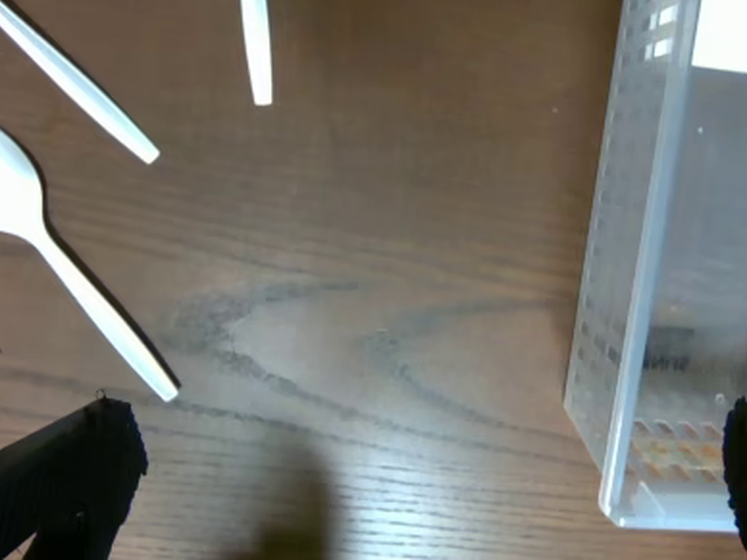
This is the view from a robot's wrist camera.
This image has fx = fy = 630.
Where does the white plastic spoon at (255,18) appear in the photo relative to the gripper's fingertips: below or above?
above
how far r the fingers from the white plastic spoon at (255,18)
approx 9.9 inches
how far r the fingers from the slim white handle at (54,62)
approx 10.9 inches
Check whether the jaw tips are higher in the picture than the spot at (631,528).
yes
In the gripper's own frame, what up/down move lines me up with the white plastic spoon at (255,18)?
1.0 inches up
